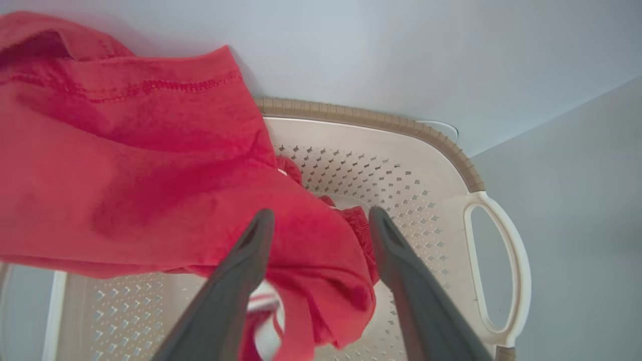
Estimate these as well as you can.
Prompt: What's the distance to the point at 463,236 from the camera position?
Response: 18.7 centimeters.

Prompt: What's the distance to the point at 377,333 from the camera position?
Response: 24.9 centimeters.

Prompt: What's the distance to the point at 205,126 from the camera position?
Response: 15.4 centimeters.

Prompt: What's the distance to the point at 235,52 from the camera position?
Response: 11.0 centimeters.

Prompt: What's the distance to the point at 107,304 from the camera position?
Response: 17.4 centimeters.

Prompt: What's the distance to the point at 375,158 from the camera position?
Response: 20.4 centimeters.

